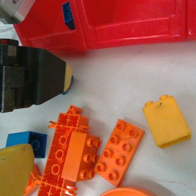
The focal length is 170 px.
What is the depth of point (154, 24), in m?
0.183
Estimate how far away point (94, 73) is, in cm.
24.3
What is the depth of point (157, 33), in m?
0.187
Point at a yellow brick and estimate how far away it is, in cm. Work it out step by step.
Position in the image: (167, 121)
Edge pixels: (149, 128), (182, 114)
Size in pixels = √((182 − 149)² + (128 − 114)²) = 36 px
Physical size ≈ 3.1 cm
Distance from the camera = focal length × physical size ÷ size in pixels = 170 × 3.1 ÷ 36 = 14.6 cm
